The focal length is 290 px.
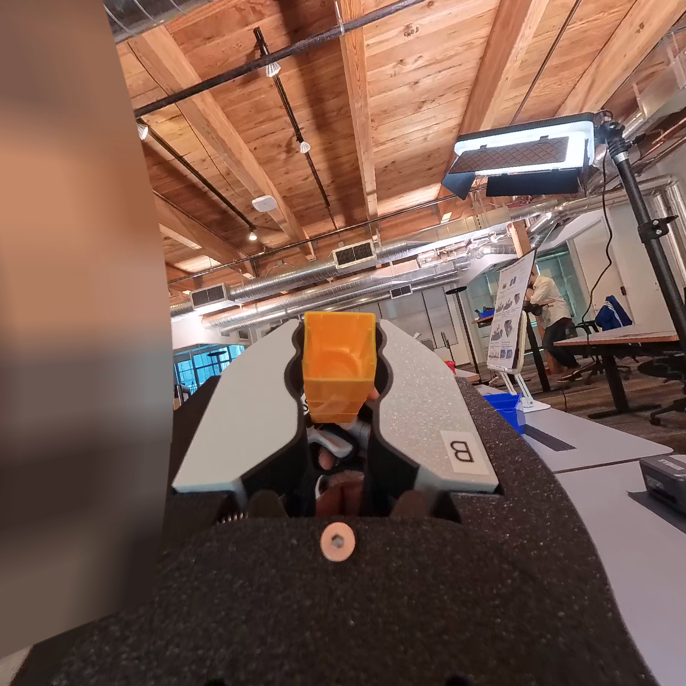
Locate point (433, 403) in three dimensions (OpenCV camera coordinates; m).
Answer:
(0.026, 0.018, 0.083)

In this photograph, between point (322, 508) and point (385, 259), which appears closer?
point (322, 508)

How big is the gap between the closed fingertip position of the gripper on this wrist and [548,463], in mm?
757

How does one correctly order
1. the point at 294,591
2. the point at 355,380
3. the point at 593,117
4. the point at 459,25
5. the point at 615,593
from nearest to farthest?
1. the point at 294,591
2. the point at 355,380
3. the point at 615,593
4. the point at 593,117
5. the point at 459,25

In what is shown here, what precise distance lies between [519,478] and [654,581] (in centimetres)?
50.4

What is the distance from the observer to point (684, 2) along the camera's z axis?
218.2 centimetres

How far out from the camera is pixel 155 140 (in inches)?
103.36

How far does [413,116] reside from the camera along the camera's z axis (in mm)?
3091

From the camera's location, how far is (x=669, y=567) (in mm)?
356

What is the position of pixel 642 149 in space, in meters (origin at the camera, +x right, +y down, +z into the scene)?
(3.986, -2.566, 3.824)

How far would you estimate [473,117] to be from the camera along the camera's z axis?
305.7 cm

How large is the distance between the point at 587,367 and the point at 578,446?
4.37 meters

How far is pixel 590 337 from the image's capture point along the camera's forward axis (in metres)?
2.53

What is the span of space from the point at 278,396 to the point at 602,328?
16.423 ft

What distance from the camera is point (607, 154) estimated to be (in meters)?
3.32

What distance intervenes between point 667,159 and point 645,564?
21.315 feet

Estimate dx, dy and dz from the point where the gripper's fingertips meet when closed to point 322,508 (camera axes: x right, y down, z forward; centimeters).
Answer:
(-1.4, 14.2, 8.8)

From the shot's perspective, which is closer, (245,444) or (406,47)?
(245,444)

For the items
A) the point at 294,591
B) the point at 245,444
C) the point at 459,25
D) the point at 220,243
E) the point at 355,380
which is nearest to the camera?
the point at 294,591

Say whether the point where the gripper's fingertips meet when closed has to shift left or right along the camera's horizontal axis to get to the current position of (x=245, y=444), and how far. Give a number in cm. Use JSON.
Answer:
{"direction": "left", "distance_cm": 2.2}

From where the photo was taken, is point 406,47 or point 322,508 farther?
point 406,47

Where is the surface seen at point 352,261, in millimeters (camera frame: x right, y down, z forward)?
(158, -1364, 4810)

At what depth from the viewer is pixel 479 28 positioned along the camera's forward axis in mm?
2362

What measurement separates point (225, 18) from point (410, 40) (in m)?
1.42

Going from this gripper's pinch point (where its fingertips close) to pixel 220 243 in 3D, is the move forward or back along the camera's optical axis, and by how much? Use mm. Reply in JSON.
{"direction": "forward", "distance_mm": 4482}

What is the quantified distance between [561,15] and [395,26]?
1.50 meters

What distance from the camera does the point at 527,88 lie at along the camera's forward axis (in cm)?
308.4
